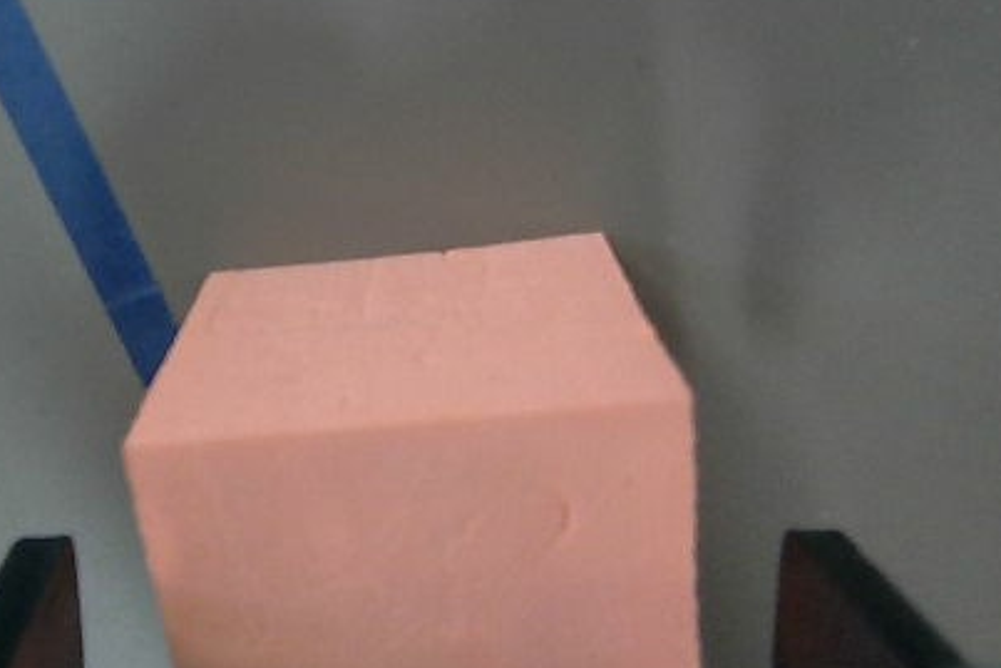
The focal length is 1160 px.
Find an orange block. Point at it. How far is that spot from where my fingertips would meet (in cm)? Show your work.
Where the fingertips would meet: at (426, 558), depth ≈ 15.9 cm
Orange block: at (408, 468), depth ≈ 12.7 cm
Forward = object depth - fingertip depth = 12.7 - 15.9 = -3.2 cm
Right of the fingertips ≈ -0.4 cm
Down from the fingertips ≈ -1.8 cm
Total distance = √(forward² + right² + down²) = √((-3.2)² + (-0.4)² + (-1.8)²) = 3.7 cm
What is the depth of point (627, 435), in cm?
12.4
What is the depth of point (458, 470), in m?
0.126
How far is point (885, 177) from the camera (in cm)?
17.3
